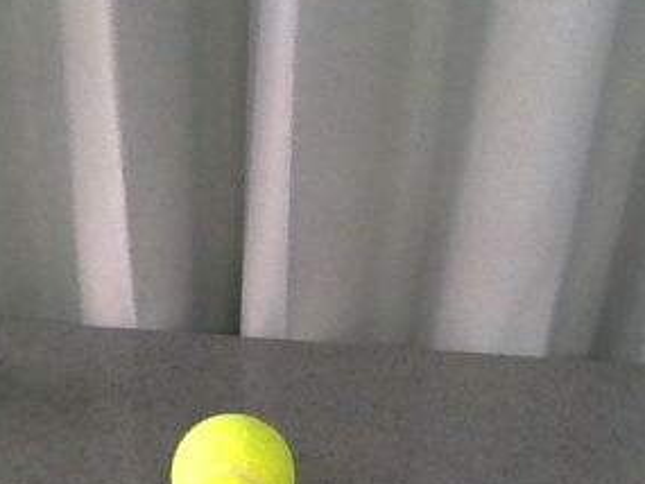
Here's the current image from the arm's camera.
is the point at column 351, row 80 nearer to camera compared to the point at column 591, row 342
True or false?
True.
Calculate the distance from the point at column 125, row 265 to the point at column 109, row 175. Roughly is fine.
71 mm.
I'm wondering how far the point at column 351, row 80 is from the point at column 591, row 342. Roughly is fine.
302 mm.
